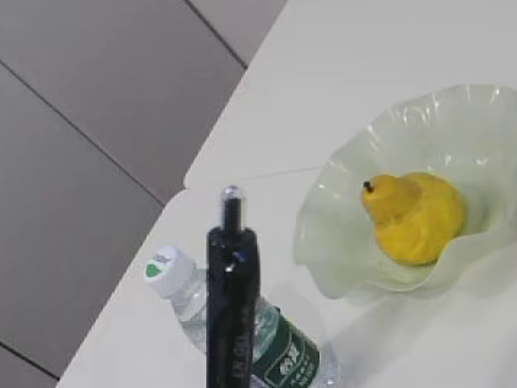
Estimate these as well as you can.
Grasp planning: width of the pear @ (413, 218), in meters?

0.072 meters

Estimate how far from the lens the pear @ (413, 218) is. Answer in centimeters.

54.5 centimeters

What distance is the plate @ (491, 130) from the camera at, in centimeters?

58.9 centimeters

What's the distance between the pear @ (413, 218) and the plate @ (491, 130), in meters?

0.115 meters

